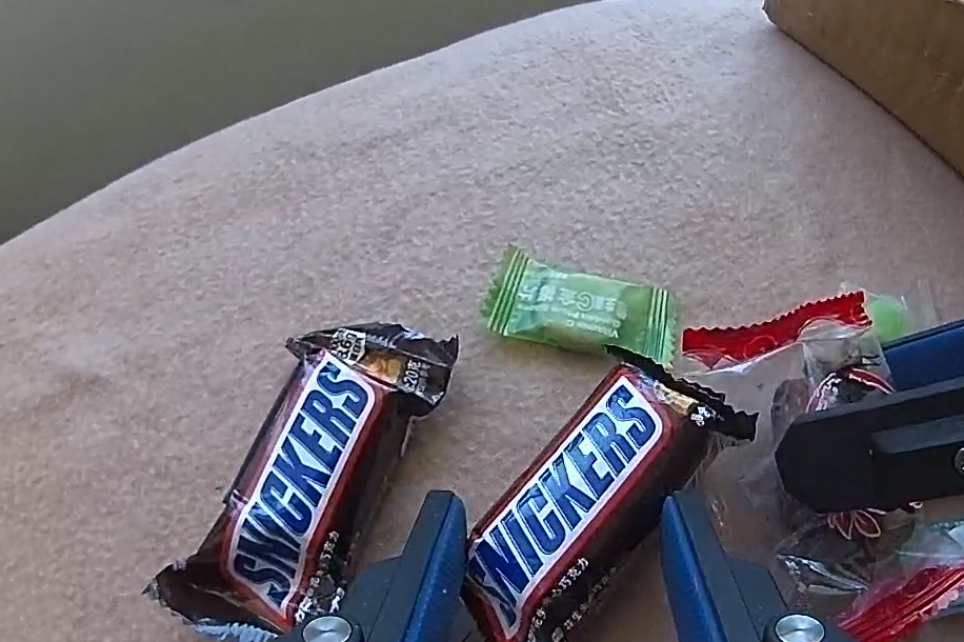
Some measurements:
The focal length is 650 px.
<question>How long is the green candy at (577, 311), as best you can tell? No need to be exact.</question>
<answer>I make the green candy at (577, 311) about 0.05 metres.</answer>
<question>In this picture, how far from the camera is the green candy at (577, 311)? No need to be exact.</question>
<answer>Its depth is about 0.15 metres.</answer>
